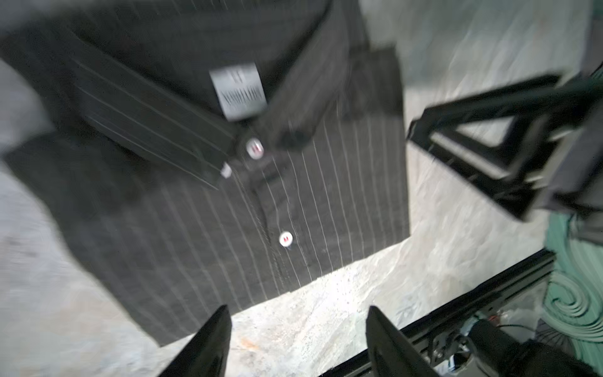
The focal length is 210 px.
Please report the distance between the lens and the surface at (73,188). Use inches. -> The depth is 5.4 in.
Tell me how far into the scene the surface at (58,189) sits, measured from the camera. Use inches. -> It's about 5.3 in away.
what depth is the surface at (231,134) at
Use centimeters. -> Looks like 15.5 cm.
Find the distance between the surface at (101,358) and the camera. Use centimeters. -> It's 18.6 cm away.
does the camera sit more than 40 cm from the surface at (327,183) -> No
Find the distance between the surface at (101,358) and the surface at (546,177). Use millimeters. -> Roughly 349 mm in a straight line.
